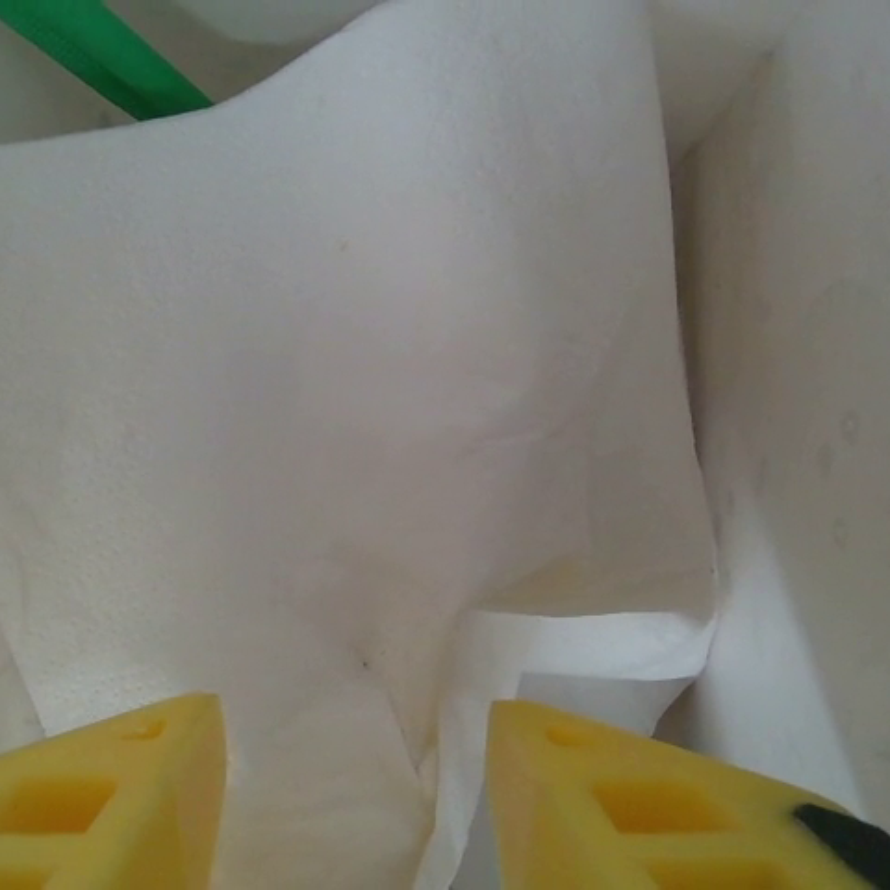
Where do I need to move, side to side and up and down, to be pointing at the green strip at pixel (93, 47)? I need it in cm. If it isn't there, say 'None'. 3.7 left and 8.1 up
